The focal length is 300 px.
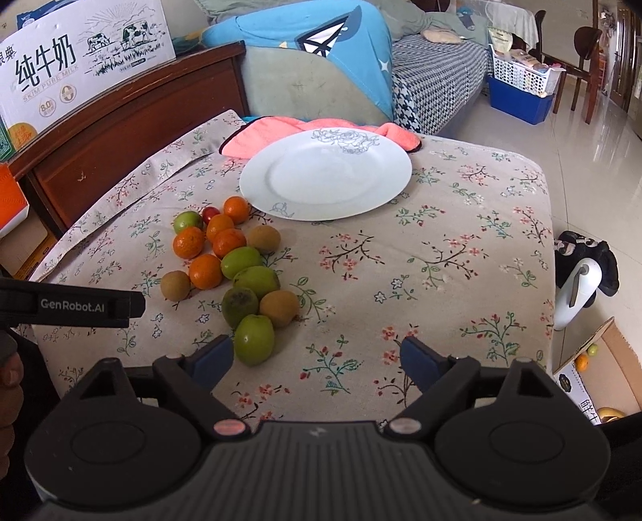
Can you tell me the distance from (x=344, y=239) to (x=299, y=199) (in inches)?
3.20

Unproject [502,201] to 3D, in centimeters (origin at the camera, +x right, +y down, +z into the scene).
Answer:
(21.8, -8.0, 29.5)

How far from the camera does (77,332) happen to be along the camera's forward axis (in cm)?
23.8

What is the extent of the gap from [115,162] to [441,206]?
18.99 inches

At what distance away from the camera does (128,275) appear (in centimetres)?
28.6

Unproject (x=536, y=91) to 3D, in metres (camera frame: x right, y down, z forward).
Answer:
(1.183, -0.958, 1.060)

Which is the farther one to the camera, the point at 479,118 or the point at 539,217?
the point at 479,118

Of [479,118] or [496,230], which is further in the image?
[479,118]

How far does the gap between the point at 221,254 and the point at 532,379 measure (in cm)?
24.9

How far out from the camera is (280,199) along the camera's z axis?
318 mm

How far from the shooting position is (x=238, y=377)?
0.200m

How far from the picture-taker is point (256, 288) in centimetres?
22.4

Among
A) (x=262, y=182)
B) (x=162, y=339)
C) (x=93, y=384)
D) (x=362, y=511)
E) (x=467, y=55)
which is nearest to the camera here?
(x=362, y=511)

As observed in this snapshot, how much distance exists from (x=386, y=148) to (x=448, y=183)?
0.093m

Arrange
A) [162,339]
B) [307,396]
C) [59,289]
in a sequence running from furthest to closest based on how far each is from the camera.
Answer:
[162,339] → [307,396] → [59,289]

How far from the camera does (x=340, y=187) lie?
327 millimetres

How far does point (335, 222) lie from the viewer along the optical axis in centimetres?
28.9

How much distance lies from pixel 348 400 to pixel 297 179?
259 mm

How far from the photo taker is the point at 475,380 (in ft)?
0.246

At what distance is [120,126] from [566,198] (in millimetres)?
1311

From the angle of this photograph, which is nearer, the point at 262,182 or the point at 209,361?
the point at 209,361

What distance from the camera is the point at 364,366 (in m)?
0.197

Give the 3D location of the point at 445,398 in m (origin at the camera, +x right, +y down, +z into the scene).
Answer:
(0.032, 0.032, 0.065)
